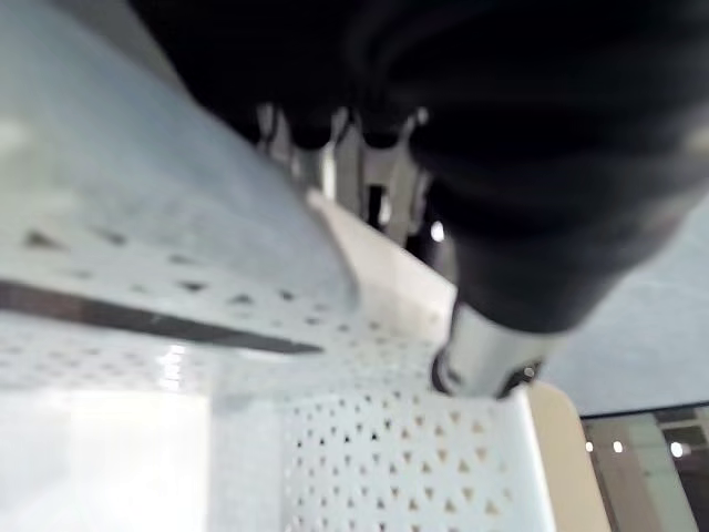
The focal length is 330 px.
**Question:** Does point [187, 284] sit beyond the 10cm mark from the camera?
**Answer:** no

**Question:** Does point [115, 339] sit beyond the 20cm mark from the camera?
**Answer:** no

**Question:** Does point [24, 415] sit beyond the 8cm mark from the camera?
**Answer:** yes

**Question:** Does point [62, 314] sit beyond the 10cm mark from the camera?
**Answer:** no

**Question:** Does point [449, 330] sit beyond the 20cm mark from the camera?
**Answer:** no

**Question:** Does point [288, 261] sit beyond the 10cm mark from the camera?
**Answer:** no

